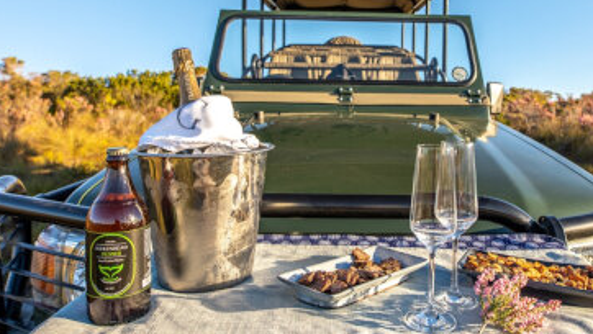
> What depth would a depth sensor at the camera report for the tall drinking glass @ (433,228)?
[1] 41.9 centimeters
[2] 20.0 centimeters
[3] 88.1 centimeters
3
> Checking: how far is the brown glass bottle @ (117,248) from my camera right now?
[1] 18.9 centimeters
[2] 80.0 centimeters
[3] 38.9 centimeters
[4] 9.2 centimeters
2
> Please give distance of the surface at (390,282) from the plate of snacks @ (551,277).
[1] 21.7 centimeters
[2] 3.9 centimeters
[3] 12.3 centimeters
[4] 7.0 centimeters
1
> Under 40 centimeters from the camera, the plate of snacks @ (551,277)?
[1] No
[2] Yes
1
